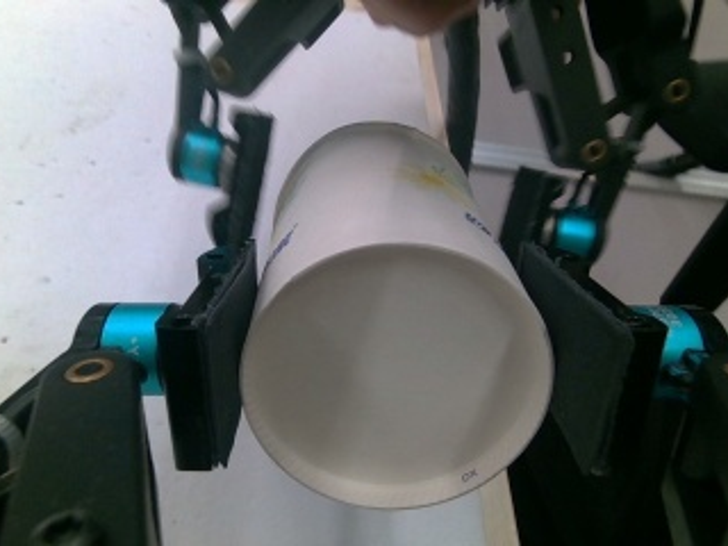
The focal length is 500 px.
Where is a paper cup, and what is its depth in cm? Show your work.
Pixel: (394, 381)
Endpoints: (244, 394), (504, 257)
Apparent size = sqrt((504 - 244)^2 + (394 - 257)^2) = 294 px
Actual size ≈ 4.8 cm
Distance from the camera = focal length * actual size / apparent size = 500 * 4.8 / 294 = 8.2 cm
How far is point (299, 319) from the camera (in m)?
0.078
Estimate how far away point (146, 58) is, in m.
0.339
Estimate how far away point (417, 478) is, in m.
0.086
